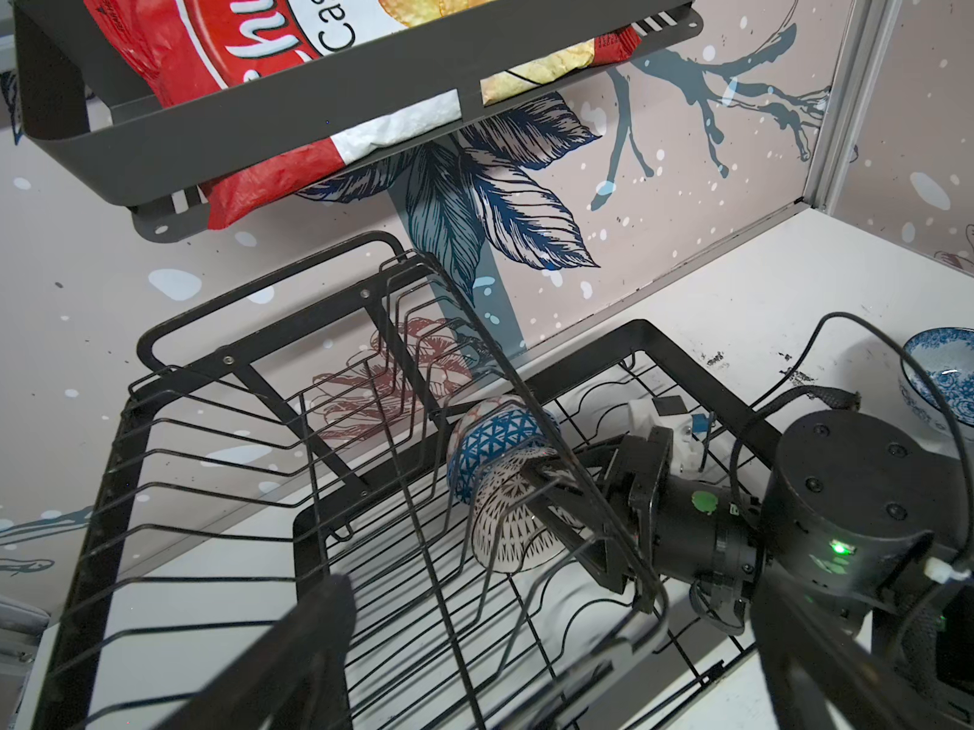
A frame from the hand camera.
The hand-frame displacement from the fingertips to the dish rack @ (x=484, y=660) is 4.9 cm to the left, 26.1 cm down and 13.0 cm forward.
